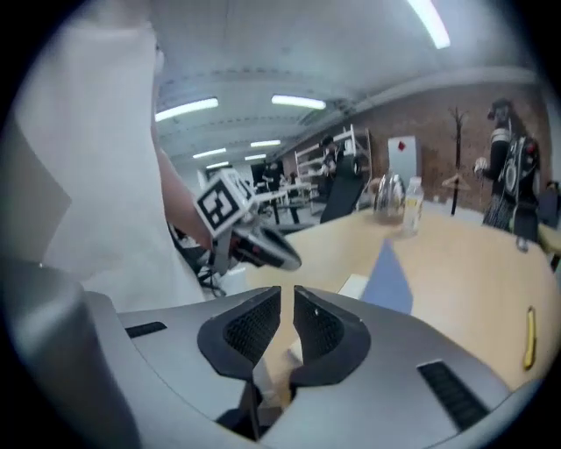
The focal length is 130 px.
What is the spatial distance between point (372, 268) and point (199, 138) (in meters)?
5.340

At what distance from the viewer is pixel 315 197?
10.758 feet

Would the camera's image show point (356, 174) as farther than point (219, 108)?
No

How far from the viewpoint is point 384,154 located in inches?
97.97

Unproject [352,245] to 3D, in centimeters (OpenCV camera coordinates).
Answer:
(22.0, 7.3, 40.7)

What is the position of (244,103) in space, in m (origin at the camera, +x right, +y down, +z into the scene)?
(-0.969, -2.862, 2.413)

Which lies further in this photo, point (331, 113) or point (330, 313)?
point (331, 113)

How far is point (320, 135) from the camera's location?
4.174 metres

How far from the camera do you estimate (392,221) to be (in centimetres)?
48.1

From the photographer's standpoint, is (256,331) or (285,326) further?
(285,326)

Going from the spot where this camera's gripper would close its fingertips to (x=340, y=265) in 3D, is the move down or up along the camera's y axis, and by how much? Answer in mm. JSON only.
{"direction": "down", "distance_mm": 59}

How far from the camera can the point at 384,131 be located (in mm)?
2240

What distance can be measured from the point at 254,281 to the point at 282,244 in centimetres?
17.9

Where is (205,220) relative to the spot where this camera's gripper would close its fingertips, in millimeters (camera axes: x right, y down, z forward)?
(-100, -57, 54)

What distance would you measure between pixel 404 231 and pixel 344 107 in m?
3.915

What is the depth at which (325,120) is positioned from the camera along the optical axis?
3.449 metres

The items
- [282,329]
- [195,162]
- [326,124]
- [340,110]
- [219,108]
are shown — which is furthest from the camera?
[195,162]

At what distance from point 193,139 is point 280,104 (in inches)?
118.81

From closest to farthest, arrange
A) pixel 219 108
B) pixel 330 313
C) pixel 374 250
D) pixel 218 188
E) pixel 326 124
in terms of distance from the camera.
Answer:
pixel 330 313 < pixel 218 188 < pixel 374 250 < pixel 219 108 < pixel 326 124

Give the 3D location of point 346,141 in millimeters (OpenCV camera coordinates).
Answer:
(1493, -2026, 2788)

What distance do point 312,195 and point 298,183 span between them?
1.749ft

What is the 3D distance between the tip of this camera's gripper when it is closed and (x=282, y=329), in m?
0.163

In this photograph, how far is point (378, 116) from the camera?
2.194 metres

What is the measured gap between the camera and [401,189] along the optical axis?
440 mm

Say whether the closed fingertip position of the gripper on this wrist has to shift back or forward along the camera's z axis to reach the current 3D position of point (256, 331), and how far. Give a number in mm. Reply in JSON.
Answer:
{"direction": "back", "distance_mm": 33}

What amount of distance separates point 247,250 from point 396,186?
2.040 ft

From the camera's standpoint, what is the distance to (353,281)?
274mm
